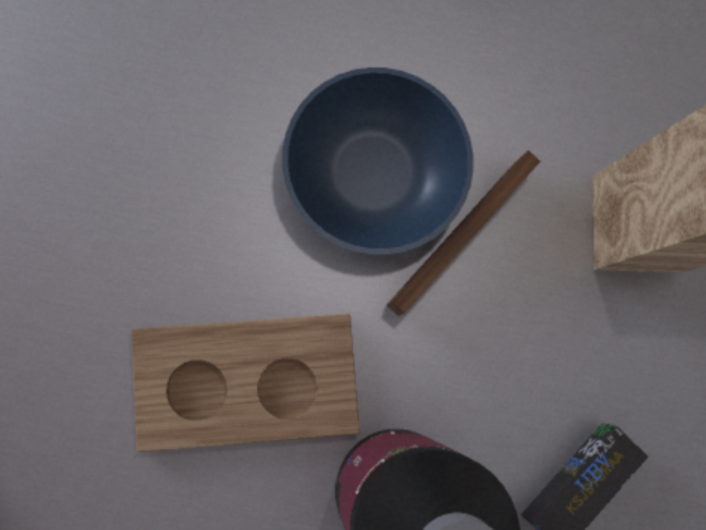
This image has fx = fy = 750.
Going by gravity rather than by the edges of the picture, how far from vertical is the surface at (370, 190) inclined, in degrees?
around 90 degrees

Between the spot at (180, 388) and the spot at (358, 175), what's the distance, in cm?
around 15 cm

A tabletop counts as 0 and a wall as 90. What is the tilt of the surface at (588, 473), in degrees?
around 1 degree

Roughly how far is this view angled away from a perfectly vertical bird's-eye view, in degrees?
around 9 degrees

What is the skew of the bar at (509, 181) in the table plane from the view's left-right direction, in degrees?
around 48 degrees

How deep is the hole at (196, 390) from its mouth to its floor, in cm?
around 1 cm

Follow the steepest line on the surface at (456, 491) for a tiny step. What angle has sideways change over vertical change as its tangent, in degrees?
around 32 degrees

